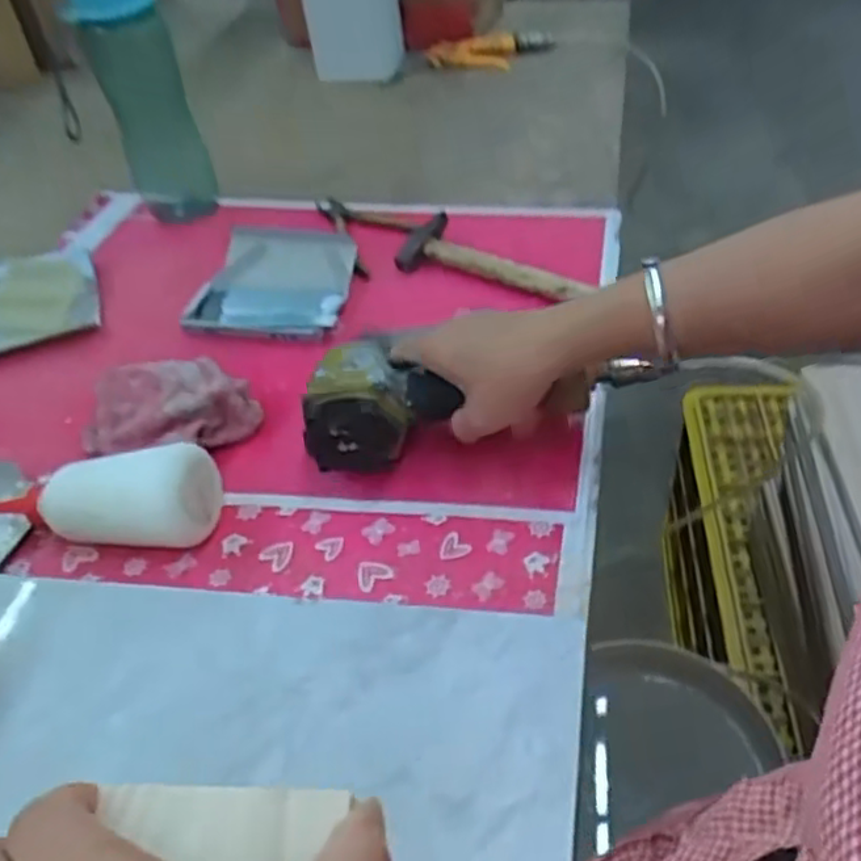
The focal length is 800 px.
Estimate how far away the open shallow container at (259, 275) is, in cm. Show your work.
Edge pixels: (196, 293), (344, 304)
Real size ≈ 13.4 cm
Apparent size = sqrt((344 - 196)^2 + (304 - 293)^2) = 148 px
Depth = focal length * real size / apparent size = 800 * 13.4 / 148 = 72.4 cm
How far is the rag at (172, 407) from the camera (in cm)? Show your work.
Edge pixels: (87, 426), (264, 416)
Real size ≈ 13.2 cm
Apparent size = sqrt((264 - 87)^2 + (426 - 416)^2) = 177 px
Depth = focal length * real size / apparent size = 800 * 13.2 / 177 = 59.7 cm
